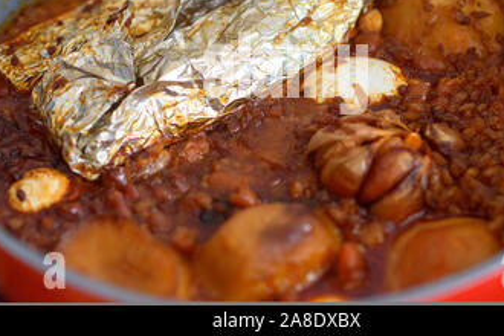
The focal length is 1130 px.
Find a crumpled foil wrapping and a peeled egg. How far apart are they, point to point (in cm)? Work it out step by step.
Crumpled foil wrapping: at (191, 48), depth ≈ 50.7 cm
Peeled egg: at (353, 81), depth ≈ 50.9 cm
Offset in the image plane ≈ 7.4 cm
Depth offset = 50.9 − 50.7 = 0.2 cm
Straight-line distance = √(offset in the image plane² + depth offset²) = √(7.4² + 0.2²) = 7.4 cm
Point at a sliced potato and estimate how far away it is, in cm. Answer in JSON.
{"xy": [266, 254], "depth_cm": 43.5}
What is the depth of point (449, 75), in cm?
52.0
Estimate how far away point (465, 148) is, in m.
0.486
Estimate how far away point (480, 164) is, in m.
0.478
